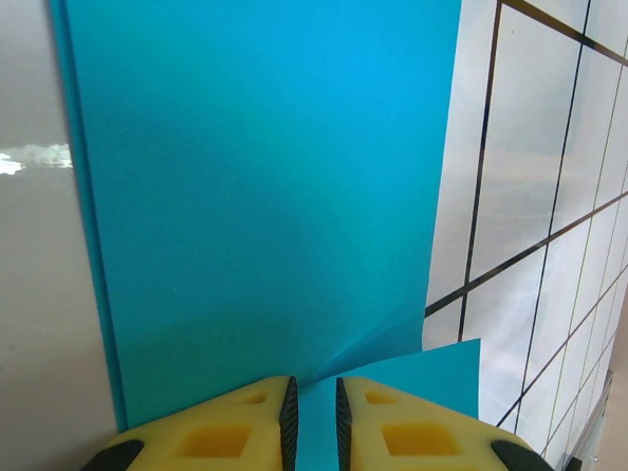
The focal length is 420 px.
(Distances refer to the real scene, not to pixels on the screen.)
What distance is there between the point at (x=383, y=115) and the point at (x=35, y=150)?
7.4 centimeters

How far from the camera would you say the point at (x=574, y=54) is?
19.8 centimeters

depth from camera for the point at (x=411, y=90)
10.8 centimeters

